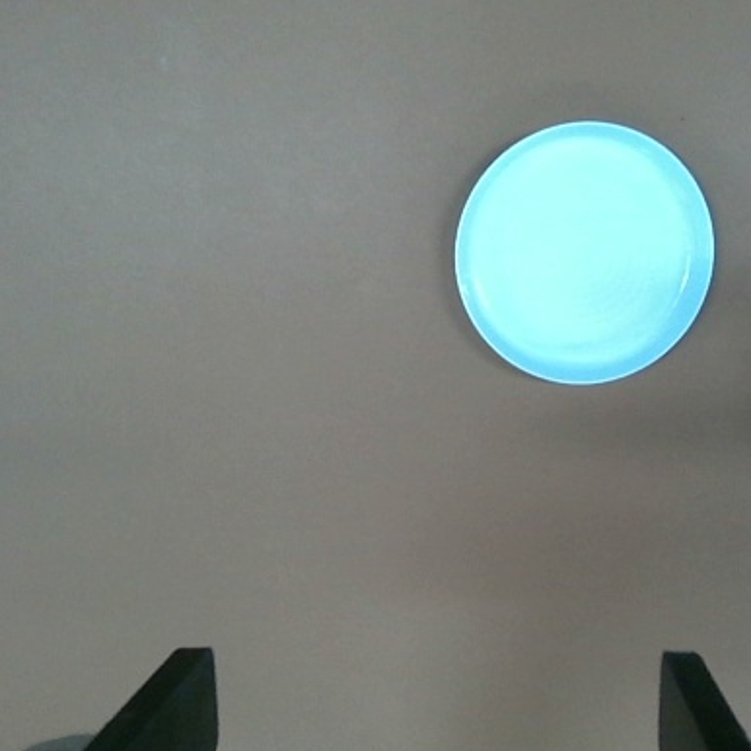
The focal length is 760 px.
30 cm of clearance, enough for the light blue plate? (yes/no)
yes
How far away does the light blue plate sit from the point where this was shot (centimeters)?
55.2
